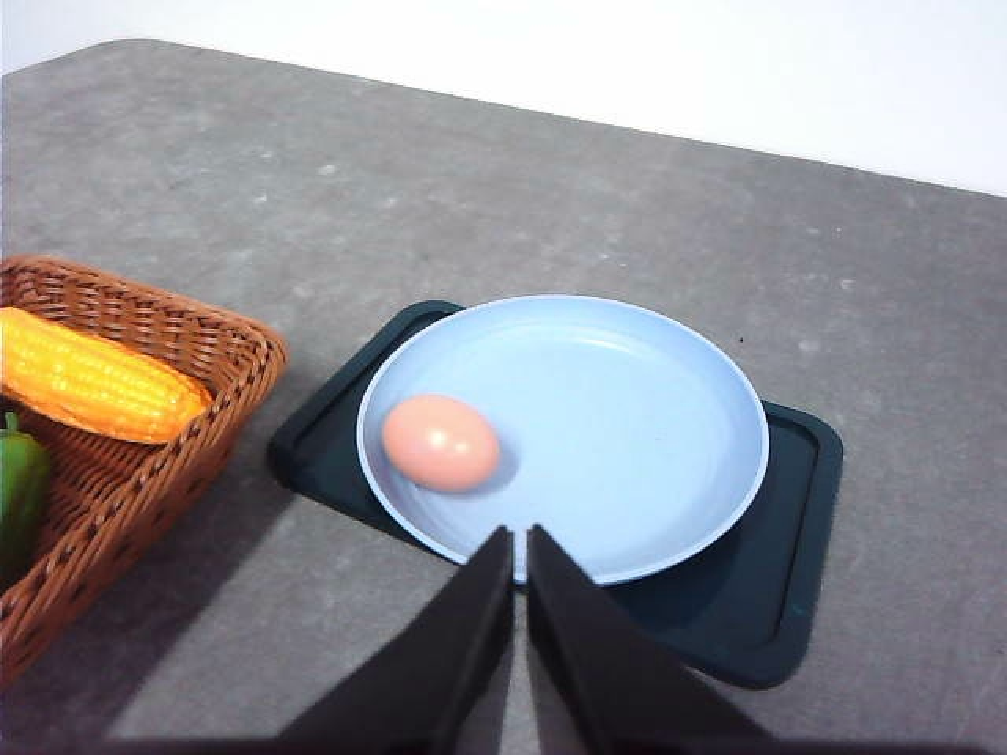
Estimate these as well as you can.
<question>Estimate the true distance between the basket at pixel (117,494) and the egg at pixel (438,441).
A: 0.126 metres
B: 0.252 metres
C: 0.063 metres
D: 0.031 metres</question>
<answer>A: 0.126 metres</answer>
<question>Estimate the egg's real width, not how big it looks in the image.
A: 0.134 metres
B: 0.056 metres
C: 0.086 metres
D: 0.036 metres</question>
<answer>B: 0.056 metres</answer>
